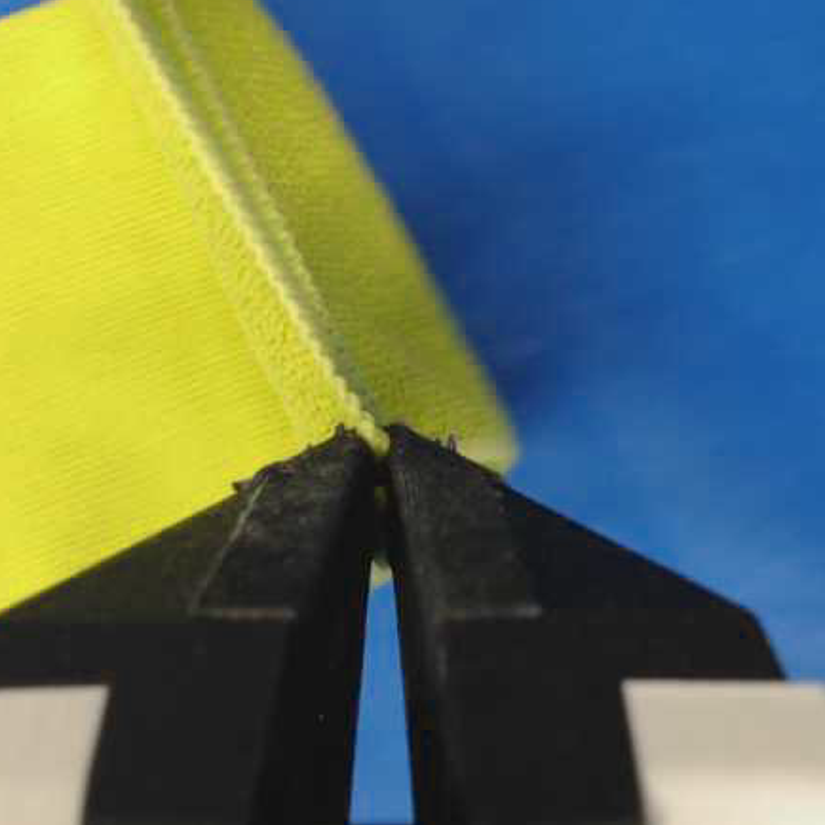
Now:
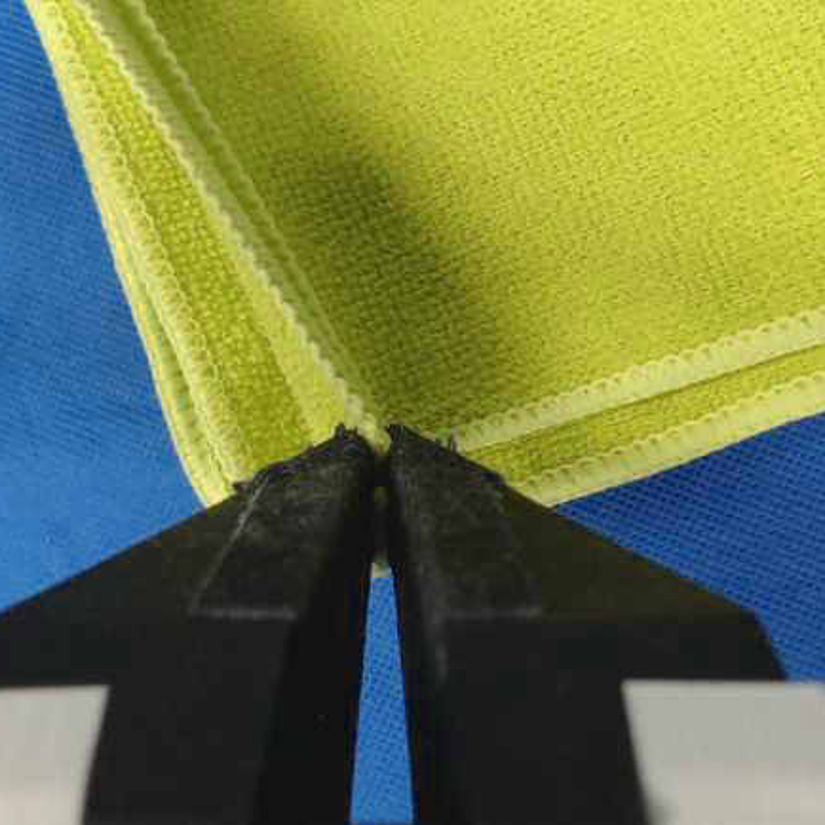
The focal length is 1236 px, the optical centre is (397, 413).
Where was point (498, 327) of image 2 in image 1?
out of view
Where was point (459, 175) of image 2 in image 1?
out of view
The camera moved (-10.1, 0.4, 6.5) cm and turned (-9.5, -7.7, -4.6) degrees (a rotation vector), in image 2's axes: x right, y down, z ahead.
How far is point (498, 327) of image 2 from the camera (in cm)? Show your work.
In image 1: out of view, so can't triangulate
Estimated depth ≈ 18.9 cm
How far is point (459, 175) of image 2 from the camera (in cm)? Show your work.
In image 1: out of view, so can't triangulate
Estimated depth ≈ 18.9 cm
